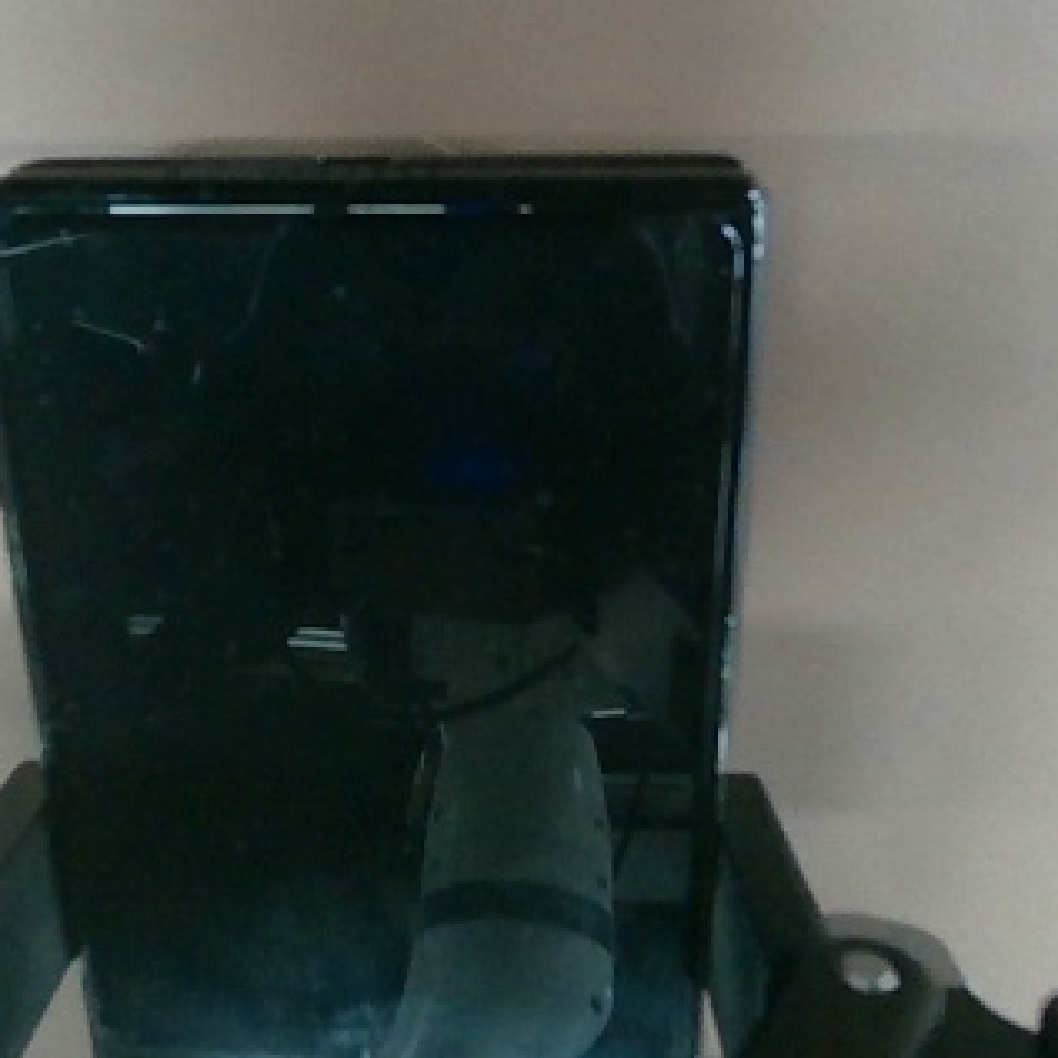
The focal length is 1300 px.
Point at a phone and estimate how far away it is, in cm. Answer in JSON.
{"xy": [368, 438], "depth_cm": 11.7}
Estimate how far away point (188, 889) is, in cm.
13.7
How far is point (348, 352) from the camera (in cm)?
11.4
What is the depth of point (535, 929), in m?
0.121
